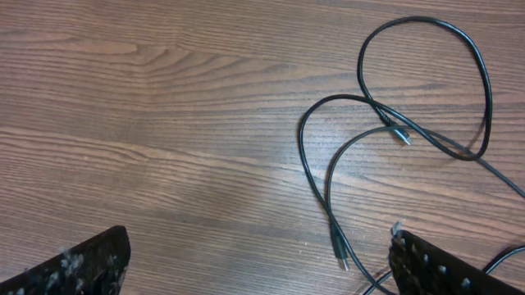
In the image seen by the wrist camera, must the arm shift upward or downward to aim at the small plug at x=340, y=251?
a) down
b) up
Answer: a
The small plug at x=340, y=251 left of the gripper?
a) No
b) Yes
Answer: a
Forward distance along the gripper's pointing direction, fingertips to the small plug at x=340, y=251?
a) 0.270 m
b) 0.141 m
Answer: b
